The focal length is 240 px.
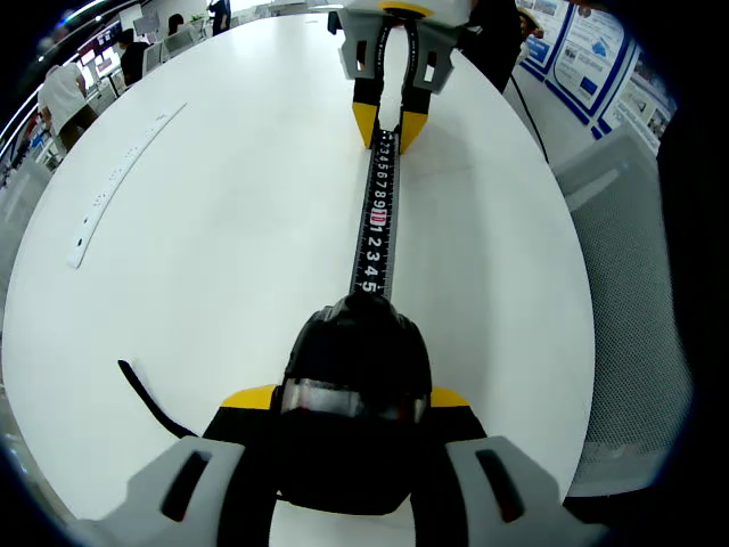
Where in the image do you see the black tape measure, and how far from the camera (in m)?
(355, 354), 0.069 m

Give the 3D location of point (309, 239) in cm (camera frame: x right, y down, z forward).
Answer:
(-3.0, -2.7, 16.3)

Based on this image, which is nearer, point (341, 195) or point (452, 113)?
point (341, 195)

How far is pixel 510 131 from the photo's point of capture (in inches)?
10.50

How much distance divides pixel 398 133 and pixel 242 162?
14.6 centimetres

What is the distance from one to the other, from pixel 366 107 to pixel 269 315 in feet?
0.561

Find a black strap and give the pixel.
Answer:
[142,393]

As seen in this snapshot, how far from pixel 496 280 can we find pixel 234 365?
0.195 metres

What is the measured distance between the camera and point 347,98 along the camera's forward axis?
0.244 m

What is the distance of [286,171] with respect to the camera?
186mm

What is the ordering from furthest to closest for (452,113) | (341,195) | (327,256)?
(452,113) → (341,195) → (327,256)

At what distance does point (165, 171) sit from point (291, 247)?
0.191m

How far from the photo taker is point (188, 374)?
12.2cm

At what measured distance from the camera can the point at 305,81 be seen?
10.37 inches

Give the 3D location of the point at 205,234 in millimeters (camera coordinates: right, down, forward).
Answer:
(-114, -35, 159)

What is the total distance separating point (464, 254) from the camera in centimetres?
17.0

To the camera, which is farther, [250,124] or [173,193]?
[250,124]

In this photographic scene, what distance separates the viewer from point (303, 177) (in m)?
0.185

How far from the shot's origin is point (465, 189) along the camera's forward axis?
7.73 inches
